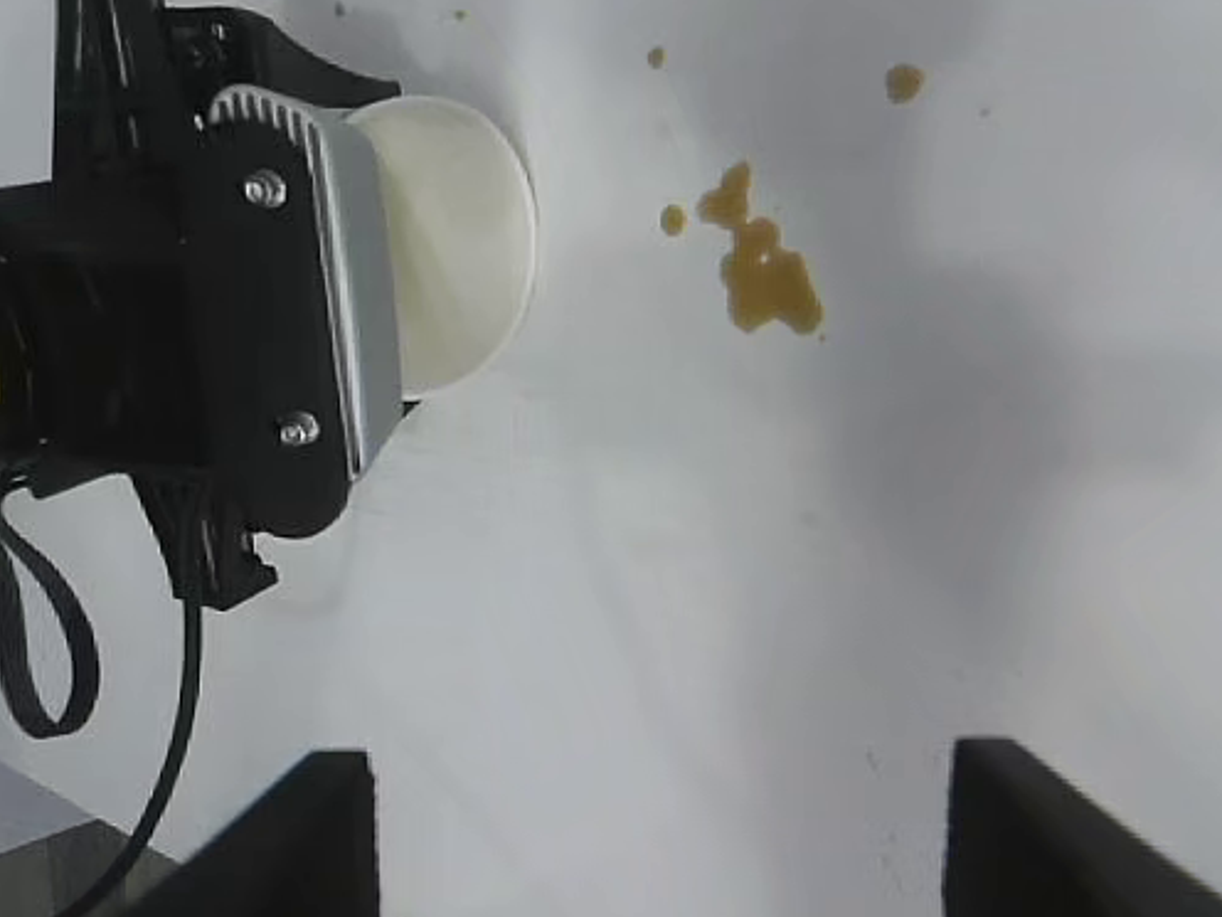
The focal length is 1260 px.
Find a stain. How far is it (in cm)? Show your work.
Position in the image: (767, 282)
Opposite edges: (727, 172), (778, 319)
Span in pixels = √((778 − 727)² + (319 − 172)²) = 156 px
Real span ≈ 4.3 cm
Depth = focal length × real span ÷ span in pixels = 1260 × 4.3 ÷ 156 = 34.7 cm
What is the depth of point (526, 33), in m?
0.382
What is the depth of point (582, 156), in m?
0.373
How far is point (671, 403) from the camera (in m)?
0.361
